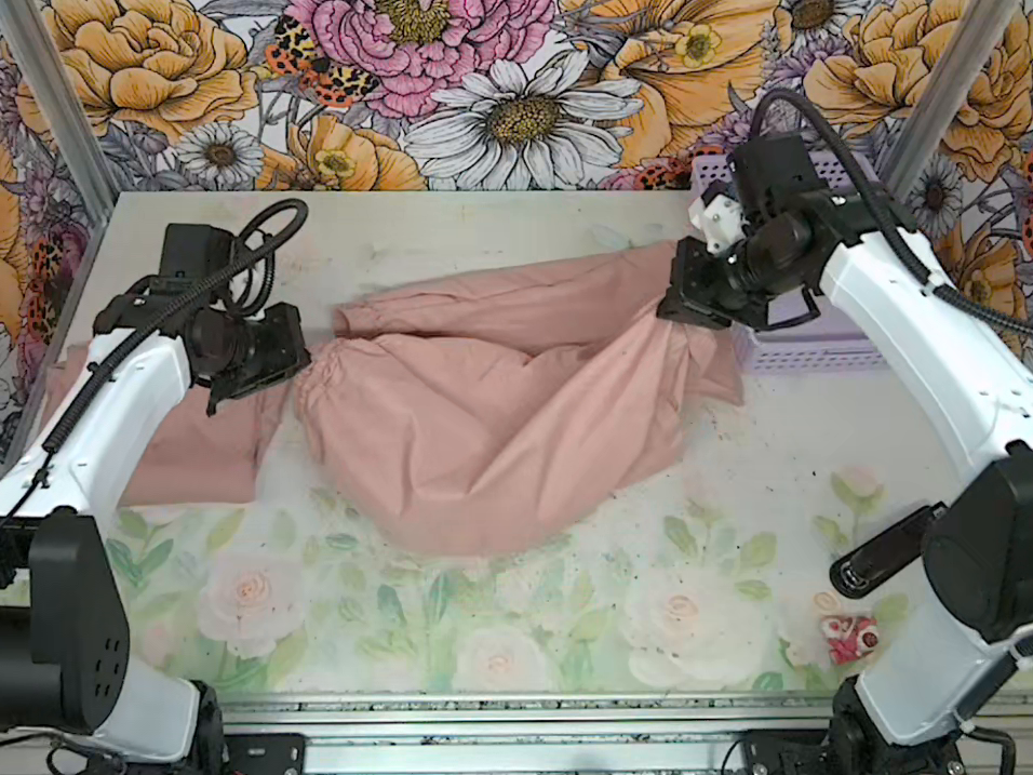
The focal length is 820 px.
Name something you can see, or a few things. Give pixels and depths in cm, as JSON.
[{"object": "small pink red toy", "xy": [848, 640], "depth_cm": 79.7}, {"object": "black remote-like device", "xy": [852, 575], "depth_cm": 87.0}]
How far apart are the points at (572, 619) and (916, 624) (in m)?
0.355
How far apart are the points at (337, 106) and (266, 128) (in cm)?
11.4
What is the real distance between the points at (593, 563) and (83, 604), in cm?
58.4
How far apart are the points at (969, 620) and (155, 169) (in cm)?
114.4
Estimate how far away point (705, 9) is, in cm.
104.3
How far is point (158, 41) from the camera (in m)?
1.077
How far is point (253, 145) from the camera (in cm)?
120.7
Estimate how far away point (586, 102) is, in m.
1.148
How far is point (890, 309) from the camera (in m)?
0.551
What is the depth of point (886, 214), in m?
0.592
